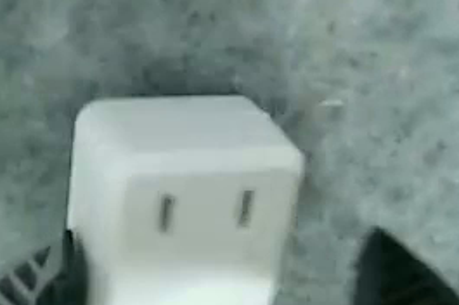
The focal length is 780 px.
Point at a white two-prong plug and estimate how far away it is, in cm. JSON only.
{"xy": [184, 182], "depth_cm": 10.6}
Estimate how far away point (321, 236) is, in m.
0.149
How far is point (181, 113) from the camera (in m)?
0.116
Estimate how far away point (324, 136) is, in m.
0.140
